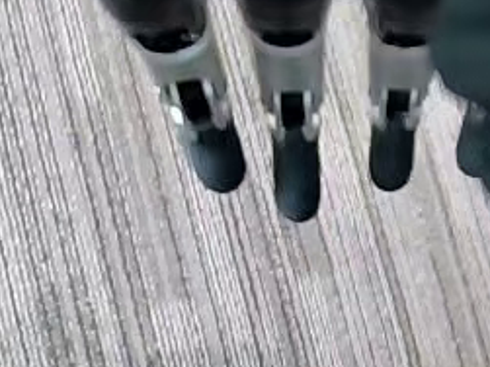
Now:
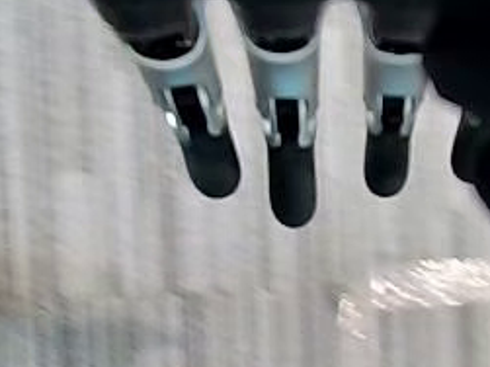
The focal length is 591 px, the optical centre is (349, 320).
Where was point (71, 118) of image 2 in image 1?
[154, 235]
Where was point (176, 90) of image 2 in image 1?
on the gripper
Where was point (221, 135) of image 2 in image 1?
on the gripper
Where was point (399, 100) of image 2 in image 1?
on the gripper
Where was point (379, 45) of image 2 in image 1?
on the gripper
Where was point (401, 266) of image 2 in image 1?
out of view
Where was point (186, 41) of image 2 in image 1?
on the gripper
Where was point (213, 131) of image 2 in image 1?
on the gripper
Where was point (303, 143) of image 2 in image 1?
on the gripper
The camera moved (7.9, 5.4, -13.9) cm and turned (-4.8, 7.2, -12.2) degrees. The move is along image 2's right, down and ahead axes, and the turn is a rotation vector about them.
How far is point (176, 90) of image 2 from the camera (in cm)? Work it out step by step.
Same point in image 1: it moves with the camera, so can't triangulate
Estimated depth: about 15.0 cm
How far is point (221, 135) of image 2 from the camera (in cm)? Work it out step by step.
Same point in image 1: it moves with the camera, so can't triangulate
Estimated depth: about 17.5 cm
